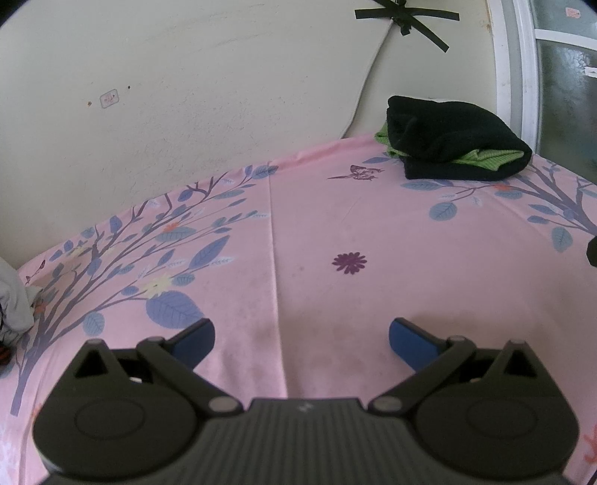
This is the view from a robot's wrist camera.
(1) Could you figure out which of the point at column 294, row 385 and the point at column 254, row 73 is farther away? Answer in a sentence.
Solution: The point at column 254, row 73 is further away.
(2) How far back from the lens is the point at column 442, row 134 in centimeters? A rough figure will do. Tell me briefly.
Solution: Approximately 31 centimeters.
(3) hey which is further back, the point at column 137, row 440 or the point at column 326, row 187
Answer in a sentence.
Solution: The point at column 326, row 187 is farther.
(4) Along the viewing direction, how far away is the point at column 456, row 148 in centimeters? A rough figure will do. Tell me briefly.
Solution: Looks like 29 centimeters.
